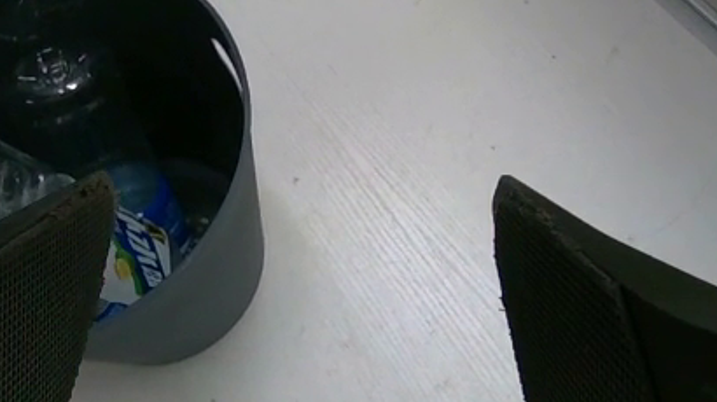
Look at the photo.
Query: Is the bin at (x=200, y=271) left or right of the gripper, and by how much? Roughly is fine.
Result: left 2 in
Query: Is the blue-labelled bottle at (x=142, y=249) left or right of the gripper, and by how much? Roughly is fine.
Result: left 4 in
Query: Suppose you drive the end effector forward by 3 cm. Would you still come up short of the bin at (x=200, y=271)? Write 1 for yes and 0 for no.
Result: 1
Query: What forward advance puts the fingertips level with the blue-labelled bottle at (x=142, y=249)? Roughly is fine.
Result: 3 in
